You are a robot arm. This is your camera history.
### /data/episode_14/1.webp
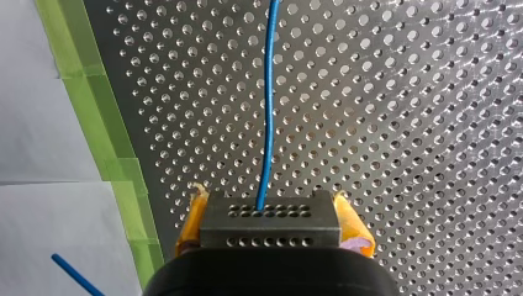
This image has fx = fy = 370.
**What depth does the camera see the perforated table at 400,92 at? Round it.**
In camera coordinates, the perforated table at 400,92 has a depth of 35 cm.

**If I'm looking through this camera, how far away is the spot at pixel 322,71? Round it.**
Looking through the camera, the spot at pixel 322,71 is about 35 cm away.

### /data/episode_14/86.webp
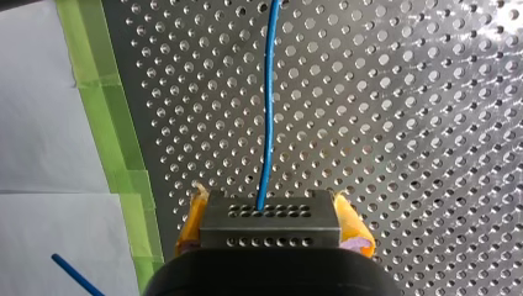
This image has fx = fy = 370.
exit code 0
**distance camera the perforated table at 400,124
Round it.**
The distance from the camera to the perforated table at 400,124 comes out to 34 cm.

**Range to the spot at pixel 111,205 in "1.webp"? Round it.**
In camera coordinates, the spot at pixel 111,205 in "1.webp" has a depth of 44 cm.

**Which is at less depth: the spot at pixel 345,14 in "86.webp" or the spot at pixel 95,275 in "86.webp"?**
The nearer to the camera, of the spot at pixel 345,14 in "86.webp" and the spot at pixel 95,275 in "86.webp", is the spot at pixel 345,14 in "86.webp".

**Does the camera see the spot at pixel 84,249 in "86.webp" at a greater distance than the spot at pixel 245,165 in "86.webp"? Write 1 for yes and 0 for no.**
1

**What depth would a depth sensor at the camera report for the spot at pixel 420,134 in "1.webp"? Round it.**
Along the camera's viewing axis, the spot at pixel 420,134 in "1.webp" is 36 cm out.

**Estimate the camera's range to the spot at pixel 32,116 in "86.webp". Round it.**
Looking through the camera, the spot at pixel 32,116 in "86.webp" is about 41 cm away.

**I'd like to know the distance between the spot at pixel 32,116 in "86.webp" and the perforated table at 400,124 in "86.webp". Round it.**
The direct distance between the spot at pixel 32,116 in "86.webp" and the perforated table at 400,124 in "86.webp" works out to 39 cm.

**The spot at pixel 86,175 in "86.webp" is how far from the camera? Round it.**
The spot at pixel 86,175 in "86.webp" lies at roughly 42 cm from the camera.

